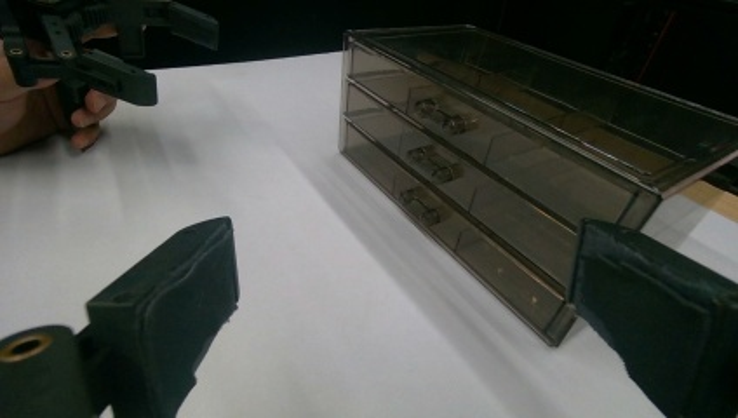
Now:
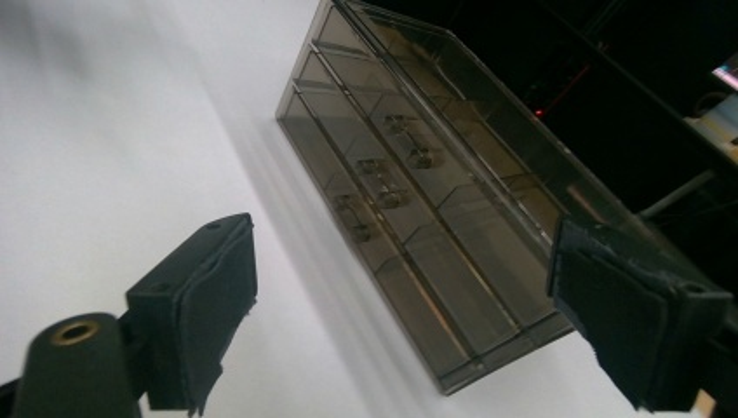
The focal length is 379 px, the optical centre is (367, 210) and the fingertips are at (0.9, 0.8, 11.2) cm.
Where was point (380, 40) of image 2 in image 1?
[406, 54]
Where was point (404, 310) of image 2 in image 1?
[491, 276]
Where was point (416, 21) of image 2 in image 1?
[435, 28]
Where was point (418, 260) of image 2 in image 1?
[487, 222]
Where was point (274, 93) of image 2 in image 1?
[334, 132]
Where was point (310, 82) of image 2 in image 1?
[359, 111]
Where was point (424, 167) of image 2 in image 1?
[459, 132]
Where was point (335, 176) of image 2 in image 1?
[396, 178]
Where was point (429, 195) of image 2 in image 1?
[474, 157]
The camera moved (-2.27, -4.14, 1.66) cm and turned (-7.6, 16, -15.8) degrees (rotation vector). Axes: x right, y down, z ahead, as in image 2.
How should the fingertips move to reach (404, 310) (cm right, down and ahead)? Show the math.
Same point in image 1: (491, 276)
Lens distortion: small
Corrected for the turn = (491, 276) rotated by (7.6, -16, 15.8) degrees = (367, 239)
Parallax in y = 239 - 310 = -71 px
Pixels from centre = 239 - 210 = 29 px
Depth = (focal length * move down - pixels from centre * move ahead) / parallax = (379 * (-4.14) - 29 * 1.66) / (-71) = (-1569.06 - 48.14) / (-71) = -1617.2 / (-71) = 22.8 cm
Right of the camera = (x - centre x) * depth / focal length = (404 - 367) * 22.8 / 379 = 2.2 cm
Down from the camera = (y - centre y) * depth / focal length = (310 - 210) * 22.8 / 379 = 6.0 cm
From the fingertips = (right, down, depth) - fingertips = (2.2, 6.0, 22.8) - (0.9, 0.8, 11.2) = (1.3, 5.2, 11.6) cm
Would the fingertips close on that exact spot? no
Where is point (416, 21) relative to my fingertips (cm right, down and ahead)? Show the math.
Same point in image 1: (435, 28)
Lens distortion: small
Corrected for the turn = (435, 28) rotated by (7.6, -16, 15.8) degrees = (387, -19)
Parallax in y = -19 - 21 = -40 px
Pixels from centre = -19 - 210 = -229 px
Depth = (focal length * move down - pixels from centre * move ahead) / parallax = (379 * (-4.14) - (-229) * 1.66) / (-40) = (-1569.06 - (-380.14)) / (-40) = -1188.92 / (-40) = 29.7 cm
Right of the camera = (x - centre x) * depth / focal length = (416 - 367) * 29.7 / 379 = 3.8 cm
Down from the camera = (y - centre y) * depth / focal length = (21 - 210) * 29.7 / 379 = -14.8 cm
From the fingertips = (right, down, depth) - fingertips = (3.8, -14.8, 29.7) - (0.9, 0.8, 11.2) = (2.9, -15.6, 18.5) cm
Would the fingertips close on that exact spot? no
